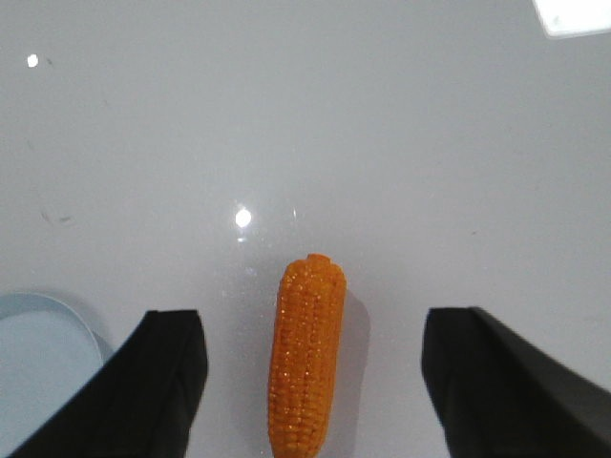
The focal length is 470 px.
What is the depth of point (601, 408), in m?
0.072
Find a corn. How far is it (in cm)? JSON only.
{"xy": [312, 285], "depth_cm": 31.5}
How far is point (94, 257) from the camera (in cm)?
40.4
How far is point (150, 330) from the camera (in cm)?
10.2
